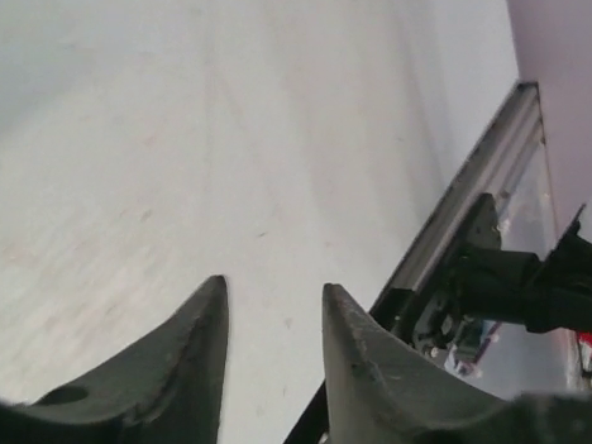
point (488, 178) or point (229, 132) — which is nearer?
point (229, 132)

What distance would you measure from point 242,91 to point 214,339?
198 mm

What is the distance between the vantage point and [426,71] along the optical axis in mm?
444

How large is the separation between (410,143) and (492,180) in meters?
0.177

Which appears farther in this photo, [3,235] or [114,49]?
[114,49]

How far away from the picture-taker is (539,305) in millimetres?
419

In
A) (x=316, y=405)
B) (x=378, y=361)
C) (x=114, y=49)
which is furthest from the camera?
(x=316, y=405)

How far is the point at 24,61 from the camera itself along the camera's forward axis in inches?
7.64

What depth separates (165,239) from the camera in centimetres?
24.7

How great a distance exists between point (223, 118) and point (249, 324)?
11.0 cm

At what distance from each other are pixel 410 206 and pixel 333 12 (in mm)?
165

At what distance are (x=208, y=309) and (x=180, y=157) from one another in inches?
5.84

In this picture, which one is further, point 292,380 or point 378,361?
point 292,380

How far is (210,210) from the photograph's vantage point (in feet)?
0.880

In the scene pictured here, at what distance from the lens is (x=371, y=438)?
0.062 m

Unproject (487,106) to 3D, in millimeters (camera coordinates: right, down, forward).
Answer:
(192, -116, 553)

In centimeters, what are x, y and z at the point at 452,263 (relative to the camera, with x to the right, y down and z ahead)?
(13.3, 3.6, 46.9)

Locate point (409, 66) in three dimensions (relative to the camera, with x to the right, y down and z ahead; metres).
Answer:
(0.086, -0.119, 0.421)

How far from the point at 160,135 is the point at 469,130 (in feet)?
1.178

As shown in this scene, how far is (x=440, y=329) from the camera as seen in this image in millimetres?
456

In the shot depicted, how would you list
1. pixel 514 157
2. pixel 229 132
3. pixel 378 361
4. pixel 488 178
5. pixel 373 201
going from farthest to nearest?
pixel 514 157 > pixel 488 178 > pixel 373 201 > pixel 229 132 > pixel 378 361

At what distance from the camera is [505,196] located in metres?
0.595

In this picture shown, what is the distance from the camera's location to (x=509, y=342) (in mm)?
638
